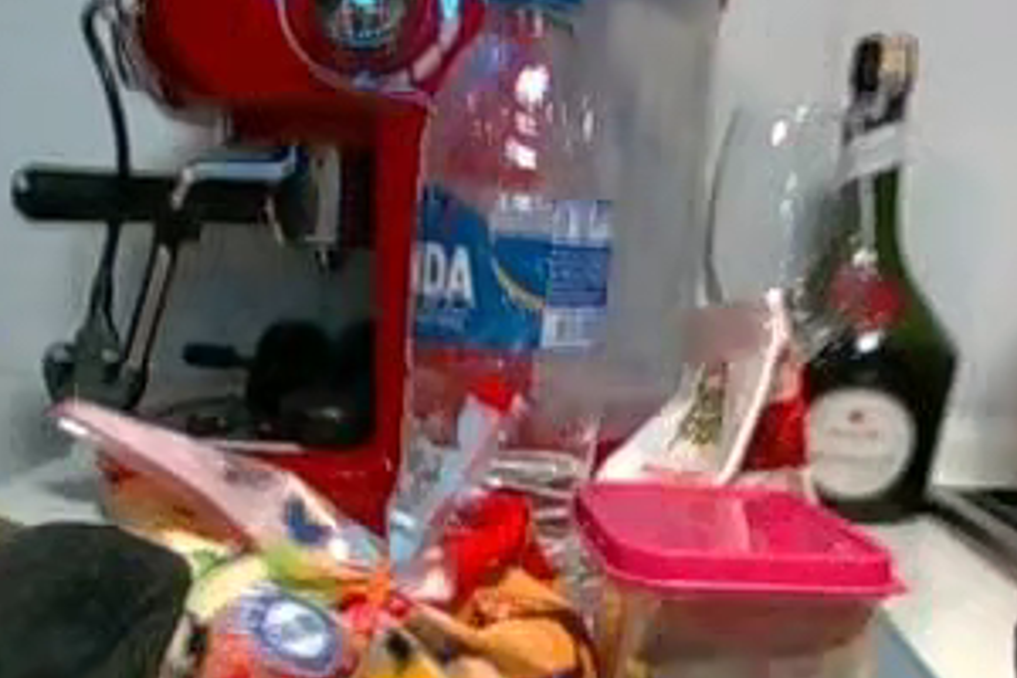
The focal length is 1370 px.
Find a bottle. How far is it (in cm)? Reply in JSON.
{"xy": [879, 344], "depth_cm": 67.7}
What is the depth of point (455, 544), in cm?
31.8
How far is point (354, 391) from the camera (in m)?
0.626
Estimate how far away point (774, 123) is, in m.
0.679
